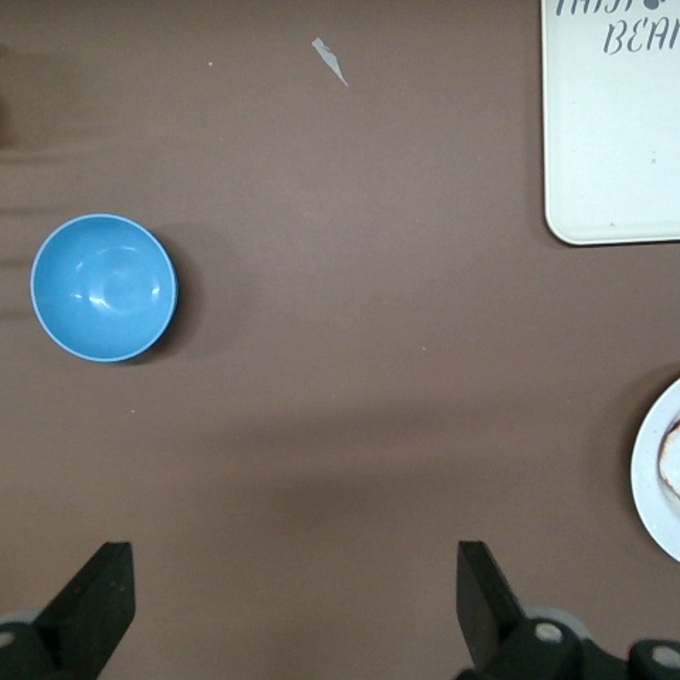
the blue bowl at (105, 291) offset from the jaw tips along pointing direction:
38.4 cm
lateral correction for the blue bowl:
left 21.4 cm
